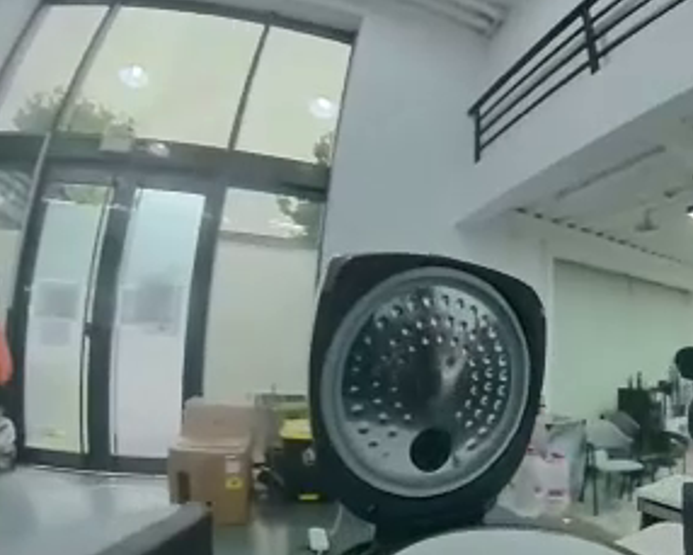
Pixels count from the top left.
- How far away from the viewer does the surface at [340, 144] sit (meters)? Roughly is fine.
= 3.38
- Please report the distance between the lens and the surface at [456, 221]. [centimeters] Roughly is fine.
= 332
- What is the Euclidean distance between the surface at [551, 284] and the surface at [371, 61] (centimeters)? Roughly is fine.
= 300
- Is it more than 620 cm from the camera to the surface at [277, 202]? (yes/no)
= No
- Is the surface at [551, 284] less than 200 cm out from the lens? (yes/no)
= No
